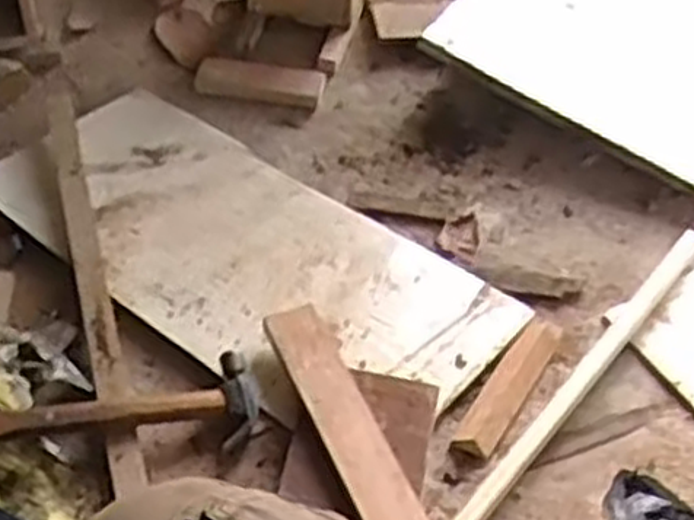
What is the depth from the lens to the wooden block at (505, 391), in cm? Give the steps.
Edge pixels: (549, 320), (465, 456)
Real size parallel to the image plane: about 15.2 cm
Size in pixels = sqrt((549 - 465)^2 + (456 - 320)^2) = 160 px
Focal length: about 1020 px
Depth = focal length * real size / size in pixels = 1020 * 15.2 / 160 = 96.9 cm
